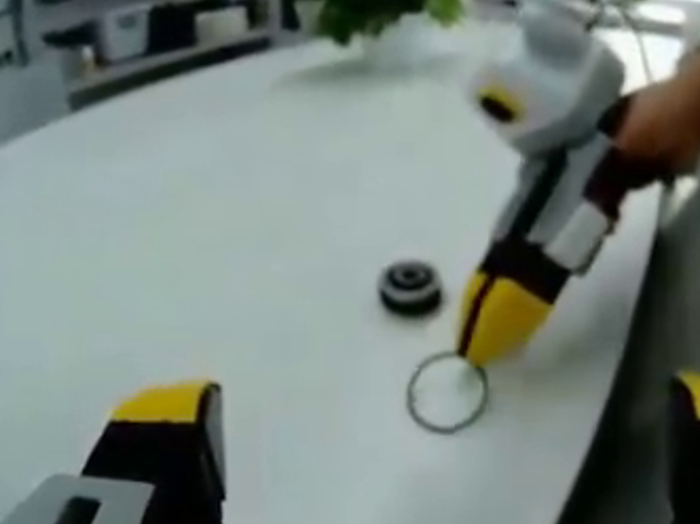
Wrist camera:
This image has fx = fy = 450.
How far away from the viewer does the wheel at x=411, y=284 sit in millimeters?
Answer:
Maybe 293 millimetres.
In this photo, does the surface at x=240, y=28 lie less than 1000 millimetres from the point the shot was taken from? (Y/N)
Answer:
N.
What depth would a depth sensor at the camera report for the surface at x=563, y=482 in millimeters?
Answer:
The depth is 182 millimetres.
